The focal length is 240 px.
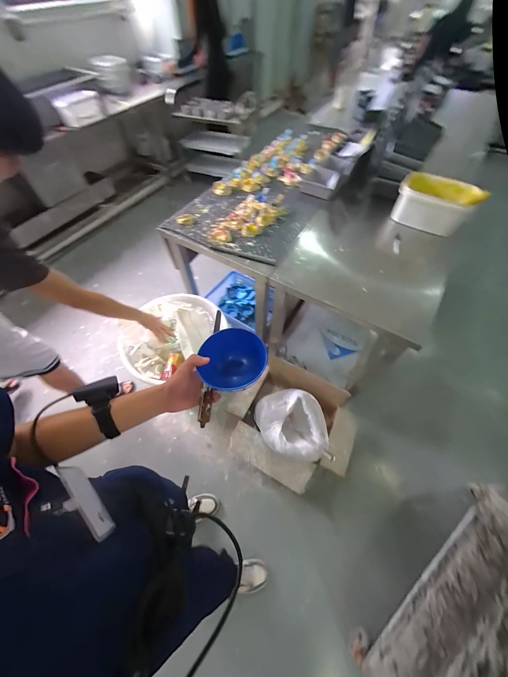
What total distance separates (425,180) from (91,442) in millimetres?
1451

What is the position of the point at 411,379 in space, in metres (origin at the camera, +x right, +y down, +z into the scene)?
(1.171, 0.303, 1.812)

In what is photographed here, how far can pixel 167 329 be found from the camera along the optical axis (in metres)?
1.187

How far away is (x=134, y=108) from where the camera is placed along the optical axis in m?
1.990

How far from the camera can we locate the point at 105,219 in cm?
229.2

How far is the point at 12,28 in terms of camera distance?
152.6cm

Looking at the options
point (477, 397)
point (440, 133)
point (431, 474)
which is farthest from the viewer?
point (477, 397)

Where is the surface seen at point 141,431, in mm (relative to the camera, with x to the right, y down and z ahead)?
(-682, 561, 1472)

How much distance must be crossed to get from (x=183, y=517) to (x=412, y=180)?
1425mm

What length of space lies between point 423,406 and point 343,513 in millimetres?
907

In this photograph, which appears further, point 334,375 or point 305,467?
point 334,375

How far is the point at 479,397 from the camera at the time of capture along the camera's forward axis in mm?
1613

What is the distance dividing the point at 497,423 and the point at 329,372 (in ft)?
3.514

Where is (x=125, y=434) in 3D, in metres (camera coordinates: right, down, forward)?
(-0.768, 0.575, 1.456)

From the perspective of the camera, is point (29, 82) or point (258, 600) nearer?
point (258, 600)

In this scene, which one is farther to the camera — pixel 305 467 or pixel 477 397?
pixel 477 397

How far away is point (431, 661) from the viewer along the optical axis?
92.2 cm

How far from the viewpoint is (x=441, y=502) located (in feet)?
4.435

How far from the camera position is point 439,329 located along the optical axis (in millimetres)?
1826

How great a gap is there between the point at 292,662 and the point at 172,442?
1.110 metres

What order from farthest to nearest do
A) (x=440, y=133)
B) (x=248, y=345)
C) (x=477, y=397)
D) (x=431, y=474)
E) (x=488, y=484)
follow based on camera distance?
1. (x=477, y=397)
2. (x=431, y=474)
3. (x=488, y=484)
4. (x=440, y=133)
5. (x=248, y=345)

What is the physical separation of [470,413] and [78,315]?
2803 mm

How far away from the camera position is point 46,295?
79.4 centimetres
